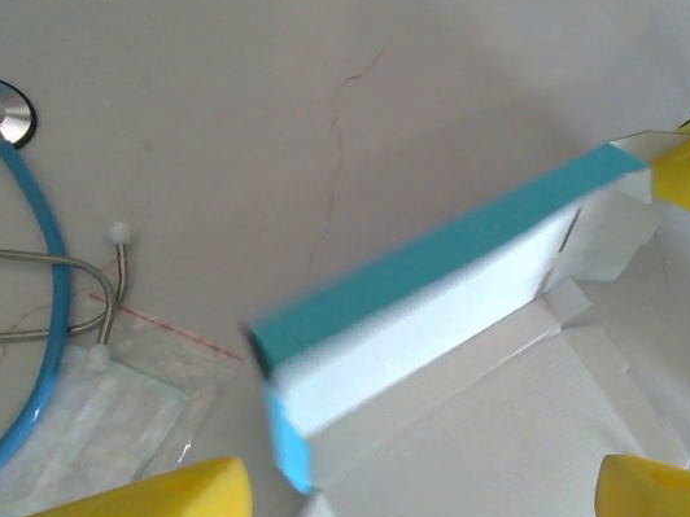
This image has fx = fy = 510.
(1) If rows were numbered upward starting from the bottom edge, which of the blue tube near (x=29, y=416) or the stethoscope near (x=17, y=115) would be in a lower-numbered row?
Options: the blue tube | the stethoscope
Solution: the blue tube
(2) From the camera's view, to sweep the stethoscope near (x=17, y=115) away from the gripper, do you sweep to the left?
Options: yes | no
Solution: yes
